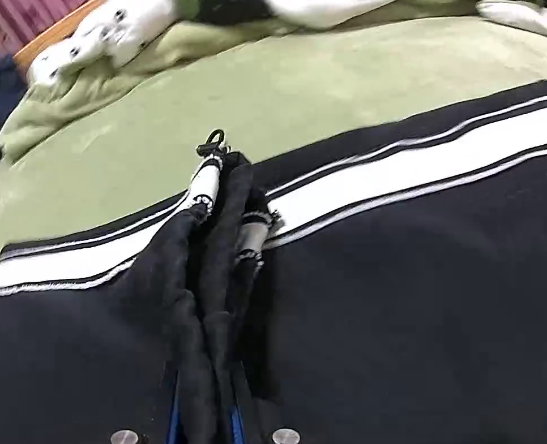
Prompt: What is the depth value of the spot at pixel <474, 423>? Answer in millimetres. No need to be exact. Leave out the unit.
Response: 98

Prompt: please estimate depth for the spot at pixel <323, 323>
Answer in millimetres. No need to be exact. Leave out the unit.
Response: 150

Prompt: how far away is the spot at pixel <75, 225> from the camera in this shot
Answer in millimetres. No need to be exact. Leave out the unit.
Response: 314

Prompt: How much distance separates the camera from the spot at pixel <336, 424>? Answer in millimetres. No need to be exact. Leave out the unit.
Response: 115

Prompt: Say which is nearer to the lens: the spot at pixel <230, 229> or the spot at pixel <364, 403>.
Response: spot at pixel <364, 403>

